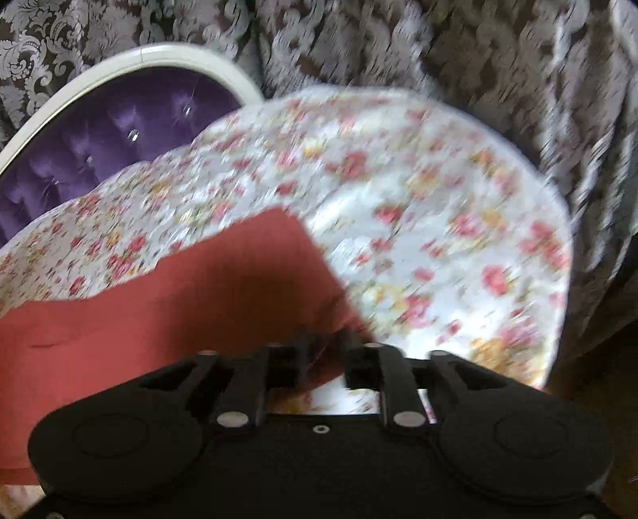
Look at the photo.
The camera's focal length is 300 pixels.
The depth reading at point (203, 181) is 13.1 inches.
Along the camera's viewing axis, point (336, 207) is 10.2 inches out.
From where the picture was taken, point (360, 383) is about 3.7 inches away.
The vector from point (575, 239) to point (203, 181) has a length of 24.4 inches.
